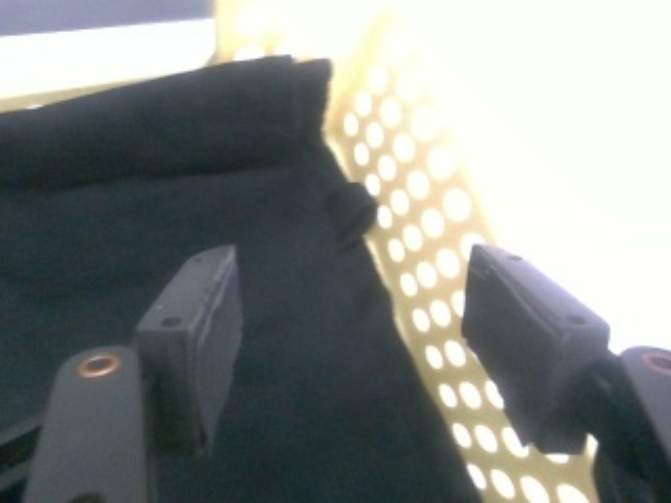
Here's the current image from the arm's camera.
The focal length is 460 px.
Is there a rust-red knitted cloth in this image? no
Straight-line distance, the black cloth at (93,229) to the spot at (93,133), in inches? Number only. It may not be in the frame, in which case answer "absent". 1.6
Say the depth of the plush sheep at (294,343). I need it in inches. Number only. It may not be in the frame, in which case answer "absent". absent
